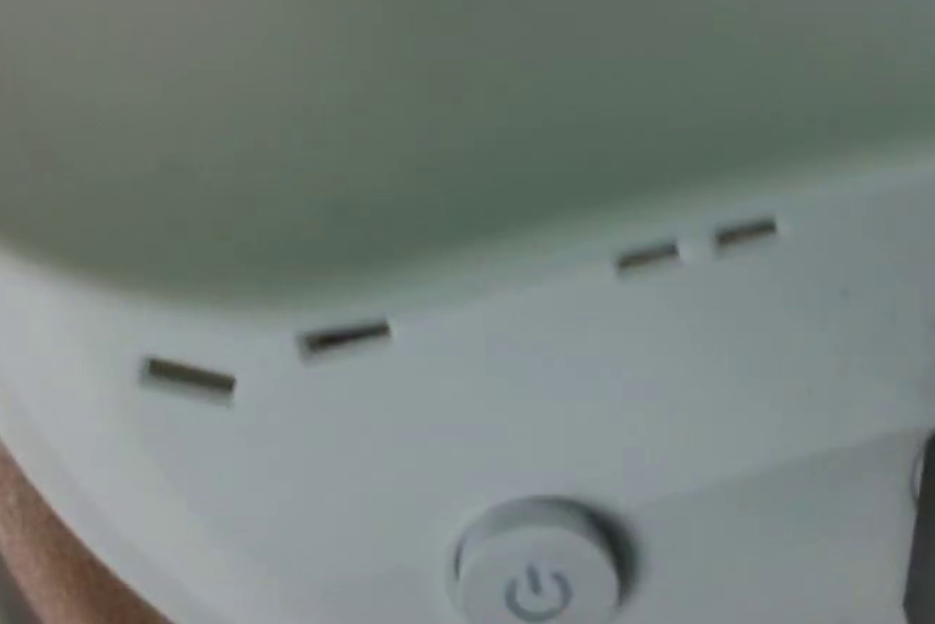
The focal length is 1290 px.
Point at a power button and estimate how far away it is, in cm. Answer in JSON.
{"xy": [534, 557], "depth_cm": 12.0}
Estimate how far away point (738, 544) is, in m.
0.124
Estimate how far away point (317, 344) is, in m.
0.116
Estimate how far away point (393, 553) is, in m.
0.122
